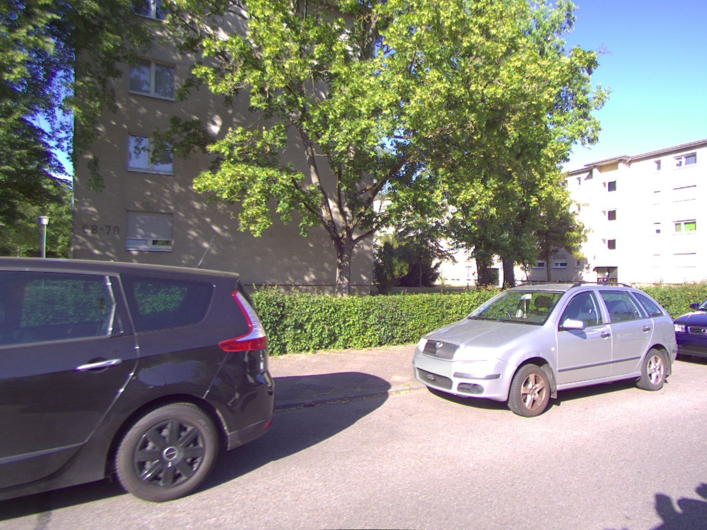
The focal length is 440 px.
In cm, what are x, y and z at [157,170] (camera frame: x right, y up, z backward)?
(-729, 339, -1662)

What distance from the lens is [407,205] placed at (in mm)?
15628

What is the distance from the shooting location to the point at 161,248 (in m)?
16.7

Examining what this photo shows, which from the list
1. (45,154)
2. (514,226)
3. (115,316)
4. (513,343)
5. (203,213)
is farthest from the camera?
(514,226)

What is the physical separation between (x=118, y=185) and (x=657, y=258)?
1596 inches

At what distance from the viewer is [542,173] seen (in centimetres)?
1519

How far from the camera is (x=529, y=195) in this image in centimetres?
1486

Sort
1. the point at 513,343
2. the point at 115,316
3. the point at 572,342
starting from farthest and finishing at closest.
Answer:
the point at 572,342 > the point at 513,343 > the point at 115,316

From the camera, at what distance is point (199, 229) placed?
17254 millimetres

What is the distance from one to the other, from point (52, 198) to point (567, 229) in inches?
1464

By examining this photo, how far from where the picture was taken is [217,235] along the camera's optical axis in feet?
57.6

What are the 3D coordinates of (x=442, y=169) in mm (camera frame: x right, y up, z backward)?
(2222, 2279, -10736)

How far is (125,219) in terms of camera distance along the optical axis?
16.3 metres

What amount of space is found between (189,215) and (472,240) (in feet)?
49.5

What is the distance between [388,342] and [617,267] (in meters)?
37.7

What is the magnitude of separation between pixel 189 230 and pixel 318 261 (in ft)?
17.8

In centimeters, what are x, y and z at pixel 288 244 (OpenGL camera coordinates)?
(-278, 84, -1881)

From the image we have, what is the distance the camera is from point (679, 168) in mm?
35215

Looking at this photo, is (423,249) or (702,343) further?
(423,249)

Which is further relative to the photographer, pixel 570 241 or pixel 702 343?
pixel 570 241

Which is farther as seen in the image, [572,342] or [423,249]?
[423,249]

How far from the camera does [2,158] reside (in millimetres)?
9524

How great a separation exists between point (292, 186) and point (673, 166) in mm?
36455
